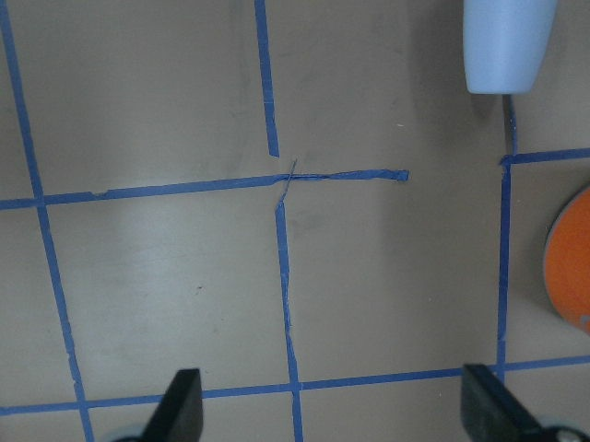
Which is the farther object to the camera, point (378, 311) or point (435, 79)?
point (378, 311)

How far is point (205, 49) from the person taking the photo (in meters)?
0.416

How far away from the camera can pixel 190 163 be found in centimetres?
43.7

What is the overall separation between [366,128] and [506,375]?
32.5cm

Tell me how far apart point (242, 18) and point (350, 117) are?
0.141 m

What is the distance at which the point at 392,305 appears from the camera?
1.545 ft

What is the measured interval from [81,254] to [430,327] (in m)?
0.386

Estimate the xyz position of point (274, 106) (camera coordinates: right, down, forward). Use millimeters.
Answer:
(-22, -117, 428)

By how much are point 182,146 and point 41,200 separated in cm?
15.8

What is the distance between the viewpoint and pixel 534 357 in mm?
487

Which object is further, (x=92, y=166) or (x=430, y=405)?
(x=430, y=405)

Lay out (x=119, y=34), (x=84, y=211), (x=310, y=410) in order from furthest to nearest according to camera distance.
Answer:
(x=310, y=410)
(x=84, y=211)
(x=119, y=34)

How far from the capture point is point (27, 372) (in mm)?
478

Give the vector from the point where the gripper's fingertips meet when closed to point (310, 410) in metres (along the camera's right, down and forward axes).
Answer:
(0.004, 0.159, 0.334)

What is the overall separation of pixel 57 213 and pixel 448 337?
0.443m

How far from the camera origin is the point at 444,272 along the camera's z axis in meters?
0.465

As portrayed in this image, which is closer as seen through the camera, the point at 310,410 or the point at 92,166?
the point at 92,166

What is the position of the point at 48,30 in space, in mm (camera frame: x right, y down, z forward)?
(-239, -185, 410)

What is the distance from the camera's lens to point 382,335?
47.7 centimetres

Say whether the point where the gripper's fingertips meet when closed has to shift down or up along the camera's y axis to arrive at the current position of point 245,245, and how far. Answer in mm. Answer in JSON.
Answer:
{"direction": "up", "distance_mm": 34}

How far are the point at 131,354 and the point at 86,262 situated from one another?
0.374ft

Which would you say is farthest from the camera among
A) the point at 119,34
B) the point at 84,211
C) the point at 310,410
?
the point at 310,410

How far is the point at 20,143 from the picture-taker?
43.0 cm

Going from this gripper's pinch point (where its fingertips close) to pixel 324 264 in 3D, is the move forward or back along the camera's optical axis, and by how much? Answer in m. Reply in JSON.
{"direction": "forward", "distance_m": 0.300}

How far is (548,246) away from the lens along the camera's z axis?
0.447 m

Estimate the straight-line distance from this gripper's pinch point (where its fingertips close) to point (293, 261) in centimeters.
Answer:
30.0

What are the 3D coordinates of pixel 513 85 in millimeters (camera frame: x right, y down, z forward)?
(188, -119, 370)
